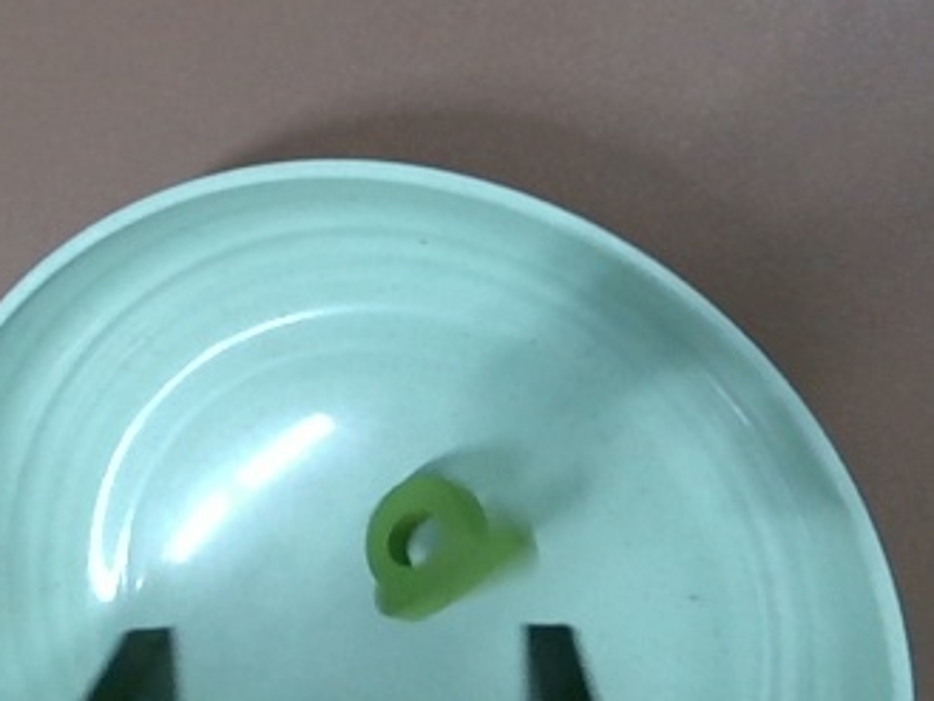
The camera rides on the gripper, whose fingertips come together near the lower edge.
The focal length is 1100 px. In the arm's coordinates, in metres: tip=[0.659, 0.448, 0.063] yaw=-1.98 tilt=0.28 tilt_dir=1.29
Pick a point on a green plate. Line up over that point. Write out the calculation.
Green plate: at (171, 432)
Spot straight below the gripper: (437, 537)
Gap right in the picture ≈ -0.058 m
Gap up in the picture ≈ 0.016 m
Picture right, in the arm's axes = (cos(yaw), sin(yaw)) = (cos(-1.98), sin(-1.98)) = (-0.398, -0.917)
Picture up, in the arm's axes = (-sin(yaw), cos(yaw)) = (0.917, -0.398)
Move = gap right × picture right + gap up × picture up = -0.058 × (-0.398, -0.917) + 0.016 × (0.917, -0.398) = (0.038, 0.047) m
Goal = tip + move = (0.659, 0.448) + (0.038, 0.047) = (0.697, 0.495) m
Length of the move = √(0.038² + 0.047²) = 0.060 m
Lined up before moving (within 0.02 m)? 0.060 ≥ 0.02, so no
